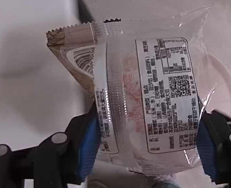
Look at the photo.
**Question:** Of the two, the wrapper at [146, 97] and the point at [79, 100], which is closest to the camera?
**Answer:** the wrapper at [146, 97]

**Question:** What's the distance between the wrapper at [146, 97] and the point at [111, 184]? I need it in meters.
**Answer:** around 0.899 meters

**Question:** how far away is the point at [111, 184] from the camera in this shot
I need it in meters.
**Answer:** around 0.892 meters

